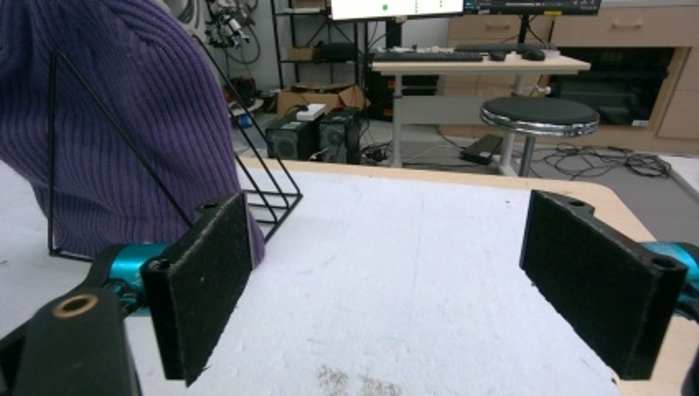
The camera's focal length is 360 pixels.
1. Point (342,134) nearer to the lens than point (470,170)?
yes
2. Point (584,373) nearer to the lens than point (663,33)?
yes
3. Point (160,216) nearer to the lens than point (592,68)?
yes
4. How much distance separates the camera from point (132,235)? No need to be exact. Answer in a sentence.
Point (132,235) is at a depth of 0.3 m.
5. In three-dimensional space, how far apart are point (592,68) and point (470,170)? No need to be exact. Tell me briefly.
Straight-line distance, point (592,68) to point (470,170): 1.0 m.
